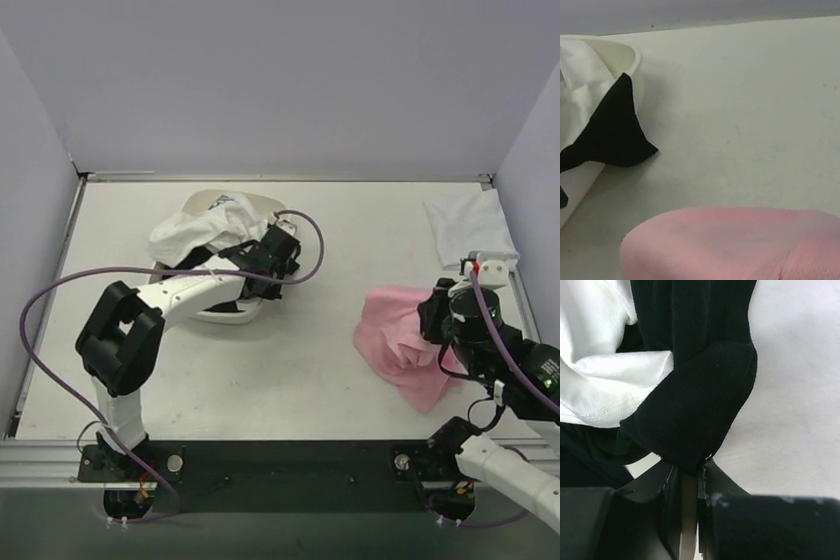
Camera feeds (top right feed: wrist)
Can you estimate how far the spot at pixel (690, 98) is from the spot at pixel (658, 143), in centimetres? 7.4 cm.
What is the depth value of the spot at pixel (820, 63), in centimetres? 47.1 cm.
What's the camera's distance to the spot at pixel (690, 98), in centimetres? 50.2 cm.
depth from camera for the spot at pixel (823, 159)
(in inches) 16.4 in.
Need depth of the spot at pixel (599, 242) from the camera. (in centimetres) 45.0 cm.
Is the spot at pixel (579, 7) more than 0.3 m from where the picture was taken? Yep.
